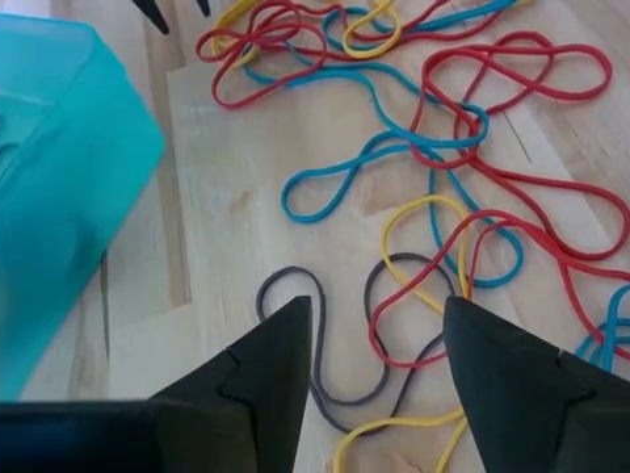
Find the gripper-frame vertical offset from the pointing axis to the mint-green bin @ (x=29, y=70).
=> up: 0.065m
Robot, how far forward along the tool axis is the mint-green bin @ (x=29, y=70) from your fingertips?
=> ~0.161m
